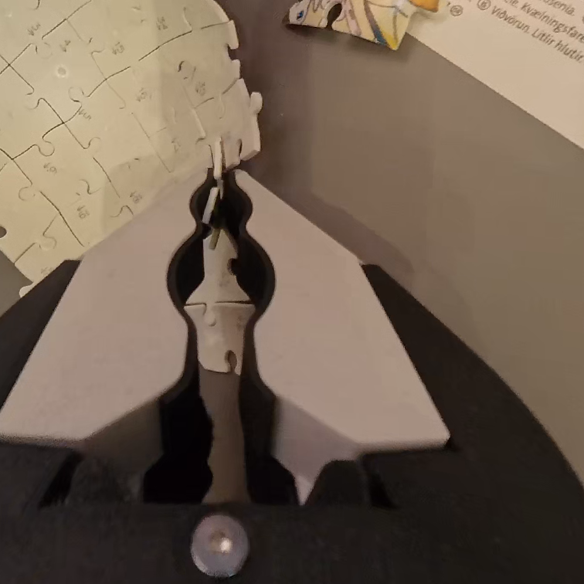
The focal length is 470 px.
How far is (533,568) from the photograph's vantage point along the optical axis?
0.202ft

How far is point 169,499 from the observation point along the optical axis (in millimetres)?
170

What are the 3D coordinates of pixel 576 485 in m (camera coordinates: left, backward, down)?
(-0.034, -0.070, 0.023)

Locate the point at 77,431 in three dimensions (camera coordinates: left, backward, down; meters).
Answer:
(0.030, -0.064, 0.018)

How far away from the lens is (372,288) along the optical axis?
0.094 meters

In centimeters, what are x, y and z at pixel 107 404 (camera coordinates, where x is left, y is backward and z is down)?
(2.7, -6.8, 1.6)

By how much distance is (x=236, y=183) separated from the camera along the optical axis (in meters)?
0.120

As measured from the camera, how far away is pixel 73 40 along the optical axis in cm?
12.5

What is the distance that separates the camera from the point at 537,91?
10.3 cm

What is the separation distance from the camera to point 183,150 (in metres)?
0.147

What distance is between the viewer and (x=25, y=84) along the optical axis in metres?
0.129

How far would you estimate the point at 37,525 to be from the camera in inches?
2.03
